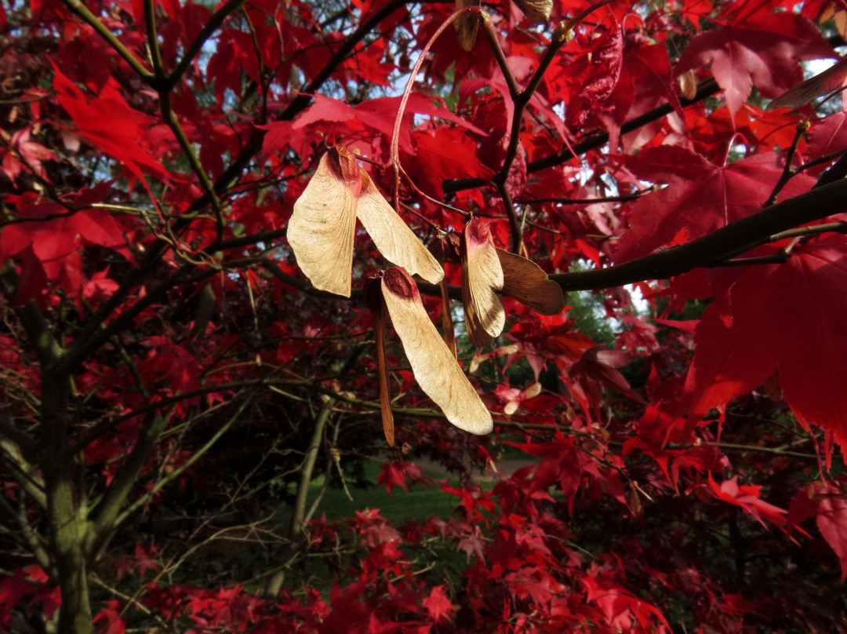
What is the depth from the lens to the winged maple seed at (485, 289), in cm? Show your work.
Edge pixels: (479, 217), (485, 345)
Real size parallel to the image plane ≈ 2.1 cm
Size in pixels = sqrt((485 - 479)^2 + (345 - 217)^2) = 128 px
Focal length ≈ 500 px
Depth = focal length * real size / size in pixels = 500 * 2.1 / 128 = 8.2 cm
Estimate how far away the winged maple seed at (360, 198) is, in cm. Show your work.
Edge pixels: (331, 148), (436, 283)
Real size parallel to the image plane ≈ 2.4 cm
Size in pixels = sqrt((436 - 331)^2 + (283 - 148)^2) = 171 px
Depth = focal length * real size / size in pixels = 500 * 2.4 / 171 = 7.0 cm
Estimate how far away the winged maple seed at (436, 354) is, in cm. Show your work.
Edge pixels: (384, 271), (476, 434)
Real size parallel to the image plane ≈ 2.7 cm
Size in pixels = sqrt((476 - 384)^2 + (434 - 271)^2) = 187 px
Depth = focal length * real size / size in pixels = 500 * 2.7 / 187 = 7.2 cm
